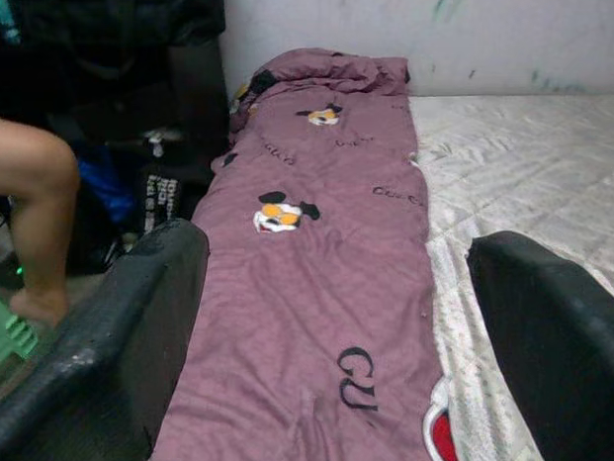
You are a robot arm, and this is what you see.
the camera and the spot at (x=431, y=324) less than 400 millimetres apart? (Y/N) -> N.
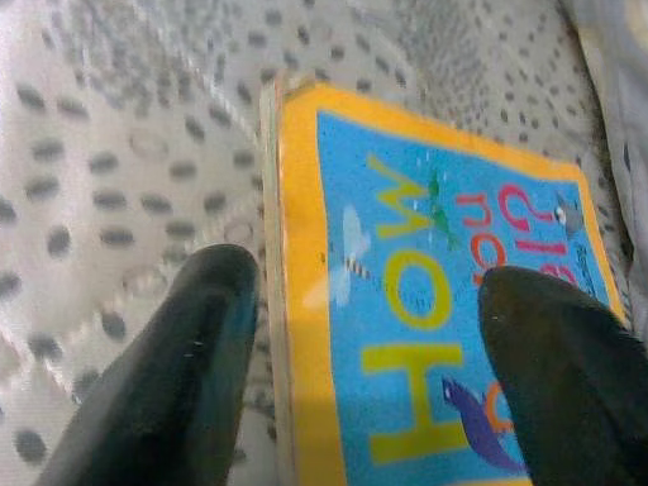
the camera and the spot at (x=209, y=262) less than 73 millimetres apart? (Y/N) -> N.
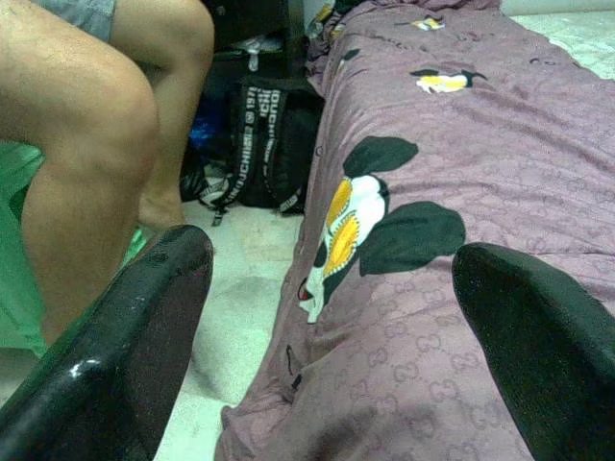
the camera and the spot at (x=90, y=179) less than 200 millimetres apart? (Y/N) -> N.
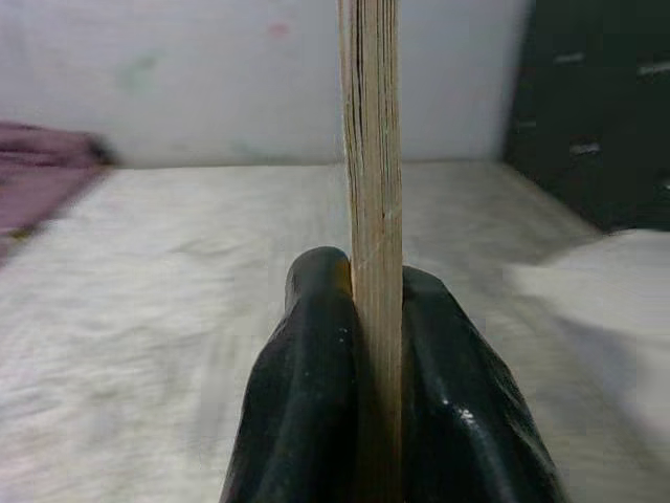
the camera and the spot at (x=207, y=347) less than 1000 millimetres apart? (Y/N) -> Y.
